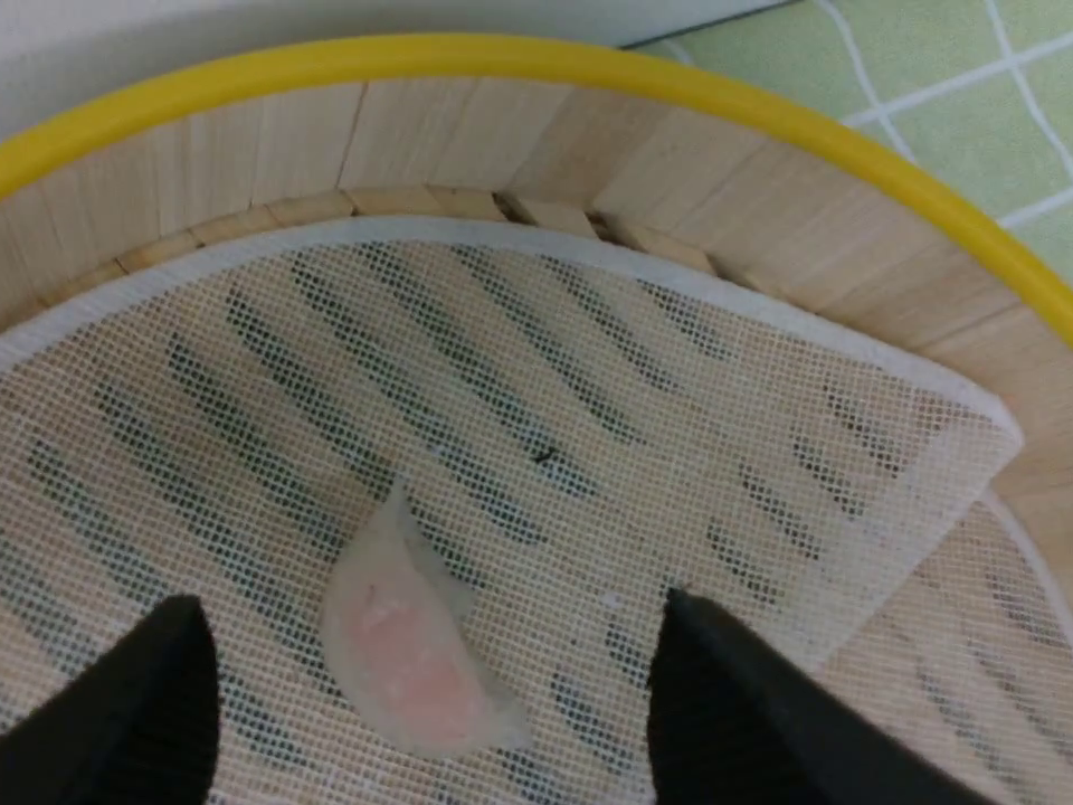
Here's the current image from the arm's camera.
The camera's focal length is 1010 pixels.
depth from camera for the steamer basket around 170 mm
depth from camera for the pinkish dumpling around 157 mm
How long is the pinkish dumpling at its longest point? around 38 mm
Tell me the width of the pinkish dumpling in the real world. around 25 mm
